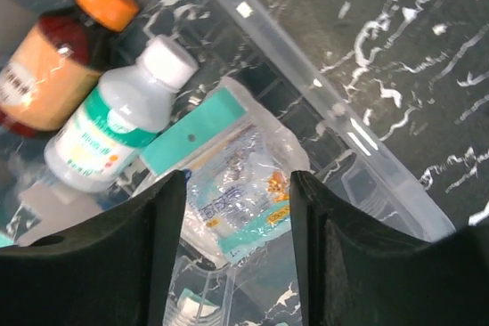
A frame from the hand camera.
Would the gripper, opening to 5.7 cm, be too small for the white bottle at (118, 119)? no
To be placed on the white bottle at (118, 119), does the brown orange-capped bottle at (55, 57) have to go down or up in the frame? down
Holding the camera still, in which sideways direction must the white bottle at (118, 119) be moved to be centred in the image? right
